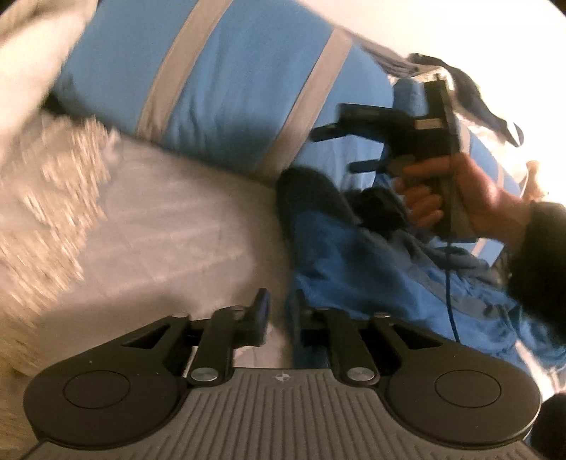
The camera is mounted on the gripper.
distance from camera to the spot at pixel column 208, row 28: 10.0 inches.
the spot at pixel column 208, row 28 → the spot at pixel column 359, row 236 length: 13.3 inches.
the spot at pixel column 235, row 373 range from camera: 2.5 inches.
the spot at pixel column 133, row 178 depth value: 10.7 inches.
camera depth of the spot at pixel column 500, row 250: 24.0 inches.
